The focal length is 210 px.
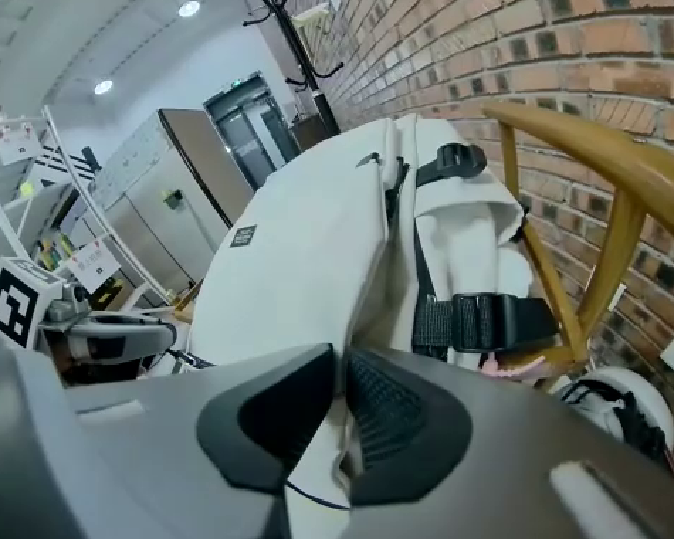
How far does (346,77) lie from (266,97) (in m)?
4.560

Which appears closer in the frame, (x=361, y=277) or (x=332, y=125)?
(x=361, y=277)

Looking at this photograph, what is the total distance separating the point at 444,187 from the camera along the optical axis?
0.132 metres

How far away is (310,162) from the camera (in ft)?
0.828

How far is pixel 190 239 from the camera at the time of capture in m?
2.084

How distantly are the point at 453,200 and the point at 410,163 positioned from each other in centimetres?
6.0

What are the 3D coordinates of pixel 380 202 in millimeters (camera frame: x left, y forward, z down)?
(-30, 136, -45)

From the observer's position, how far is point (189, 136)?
174.8cm

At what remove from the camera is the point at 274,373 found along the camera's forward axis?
0.078 m

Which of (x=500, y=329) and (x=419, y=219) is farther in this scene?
(x=419, y=219)

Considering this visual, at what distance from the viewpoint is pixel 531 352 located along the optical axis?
10.3 cm

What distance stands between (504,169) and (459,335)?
0.277 m

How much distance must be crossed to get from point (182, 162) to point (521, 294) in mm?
2446

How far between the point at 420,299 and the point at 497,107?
0.875 feet

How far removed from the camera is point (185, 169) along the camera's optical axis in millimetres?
1687

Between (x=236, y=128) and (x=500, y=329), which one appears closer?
(x=500, y=329)

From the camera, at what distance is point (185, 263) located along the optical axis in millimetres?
2238

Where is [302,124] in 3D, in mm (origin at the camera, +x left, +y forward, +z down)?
(464, 2397, -1889)

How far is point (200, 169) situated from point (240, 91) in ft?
12.873

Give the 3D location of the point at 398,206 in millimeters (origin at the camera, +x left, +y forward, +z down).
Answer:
(-46, 151, -47)

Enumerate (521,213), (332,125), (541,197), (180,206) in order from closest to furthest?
(521,213), (541,197), (332,125), (180,206)

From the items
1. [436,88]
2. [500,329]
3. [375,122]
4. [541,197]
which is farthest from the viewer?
[436,88]

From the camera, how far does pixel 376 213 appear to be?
5.20 inches
